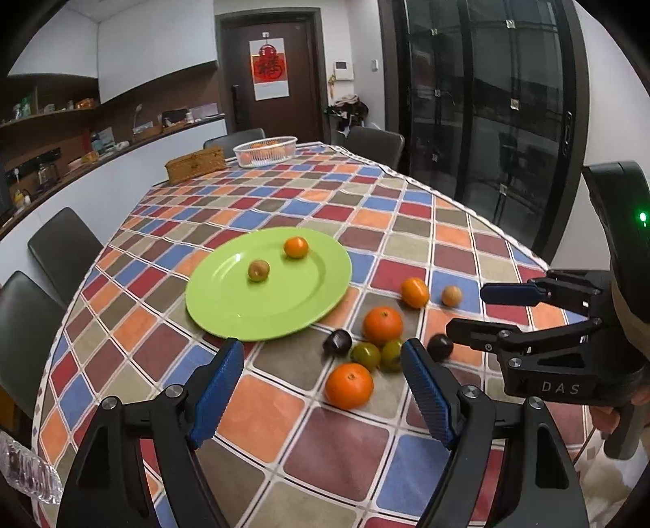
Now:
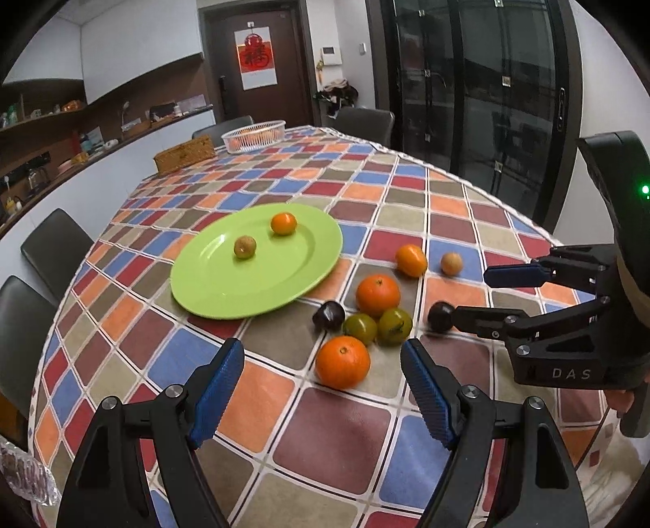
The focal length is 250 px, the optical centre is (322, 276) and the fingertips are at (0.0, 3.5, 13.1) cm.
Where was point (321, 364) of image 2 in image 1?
[330, 386]
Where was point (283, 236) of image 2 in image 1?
[296, 259]
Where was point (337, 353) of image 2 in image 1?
[345, 377]
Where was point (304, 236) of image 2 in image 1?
[315, 262]
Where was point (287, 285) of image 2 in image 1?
[299, 310]
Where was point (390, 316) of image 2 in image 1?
[393, 346]
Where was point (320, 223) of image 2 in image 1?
[331, 251]
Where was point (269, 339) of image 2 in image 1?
[281, 361]
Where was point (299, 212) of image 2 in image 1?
[310, 237]
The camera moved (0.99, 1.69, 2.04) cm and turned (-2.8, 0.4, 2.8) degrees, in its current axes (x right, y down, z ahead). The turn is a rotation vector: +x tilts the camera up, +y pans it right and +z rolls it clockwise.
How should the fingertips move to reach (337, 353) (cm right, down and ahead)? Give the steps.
Same point in image 1: (345, 377)
Lens distortion: too large to triangulate
Depth by eye: about 16.6 cm
Right of the camera: about 1.1 cm
Down from the camera: about 5.3 cm
From the fingertips = (right, down, depth) - fingertips = (1.1, 5.3, 16.6) - (0.0, 3.5, 13.1) = (1.1, 1.8, 3.5) cm
Between the fingers? no
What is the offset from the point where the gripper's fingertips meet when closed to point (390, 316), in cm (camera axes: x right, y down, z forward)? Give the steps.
Same point in image 1: (393, 346)
Lens distortion: too large to triangulate
Depth by eye: about 19.4 cm
Right of the camera: about 5.5 cm
Down from the camera: about 3.2 cm
From the fingertips = (right, down, depth) - fingertips = (5.5, 3.2, 19.4) - (0.0, 3.5, 13.1) = (5.5, -0.3, 6.3) cm
Between the fingers? no
